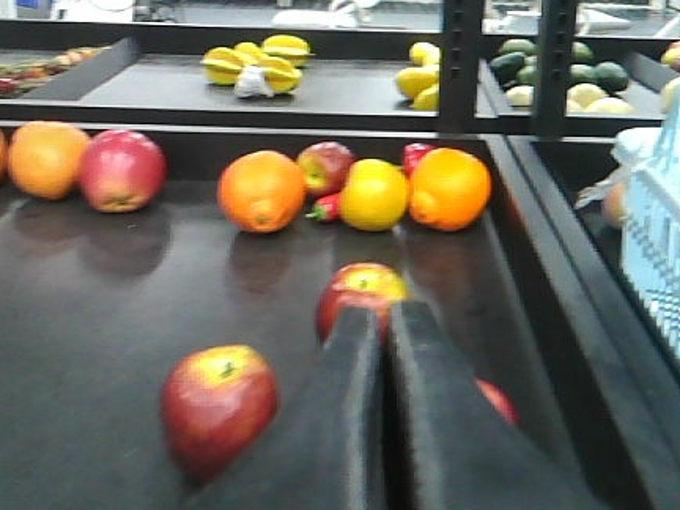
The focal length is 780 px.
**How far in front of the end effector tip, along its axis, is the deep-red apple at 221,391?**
29.0 cm

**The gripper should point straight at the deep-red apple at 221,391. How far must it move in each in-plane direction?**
9.3 cm to the left, 22.9 cm down

